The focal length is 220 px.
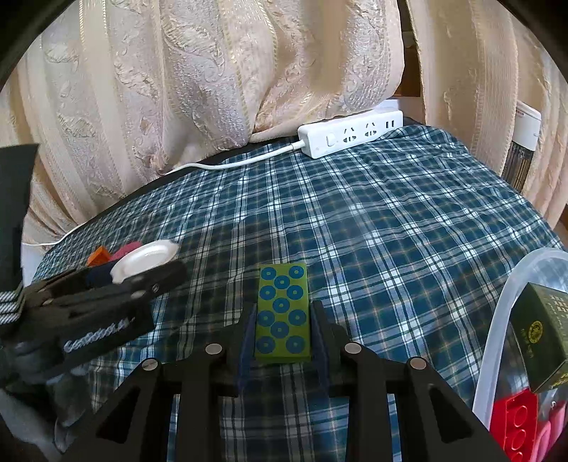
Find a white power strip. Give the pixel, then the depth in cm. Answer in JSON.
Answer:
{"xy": [351, 137], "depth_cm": 27.4}

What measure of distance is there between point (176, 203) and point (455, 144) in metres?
0.450

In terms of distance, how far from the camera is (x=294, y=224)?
19.7 centimetres

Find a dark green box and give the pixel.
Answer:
(540, 338)

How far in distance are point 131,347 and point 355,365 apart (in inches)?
7.20

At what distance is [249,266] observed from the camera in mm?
177

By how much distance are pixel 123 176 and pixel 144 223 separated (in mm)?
196

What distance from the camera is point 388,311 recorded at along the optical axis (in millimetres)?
123

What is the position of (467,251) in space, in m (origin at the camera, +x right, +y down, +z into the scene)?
(0.145, 0.001, 0.131)

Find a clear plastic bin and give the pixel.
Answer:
(504, 313)

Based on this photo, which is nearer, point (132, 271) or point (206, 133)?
point (132, 271)

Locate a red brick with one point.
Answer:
(517, 426)

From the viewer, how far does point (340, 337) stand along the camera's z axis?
0.277ft

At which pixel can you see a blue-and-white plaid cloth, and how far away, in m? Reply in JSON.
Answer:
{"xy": [391, 231], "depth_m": 0.165}

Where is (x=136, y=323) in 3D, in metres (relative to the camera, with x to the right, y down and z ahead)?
(-0.070, 0.035, 0.081)

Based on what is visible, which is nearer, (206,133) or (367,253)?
(367,253)

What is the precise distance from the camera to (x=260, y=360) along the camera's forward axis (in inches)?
4.12

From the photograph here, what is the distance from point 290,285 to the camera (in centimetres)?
12.5

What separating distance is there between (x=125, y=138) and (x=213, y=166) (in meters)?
0.211

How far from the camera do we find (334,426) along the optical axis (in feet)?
0.284

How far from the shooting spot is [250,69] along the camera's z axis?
228 millimetres

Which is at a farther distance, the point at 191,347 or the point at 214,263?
the point at 214,263
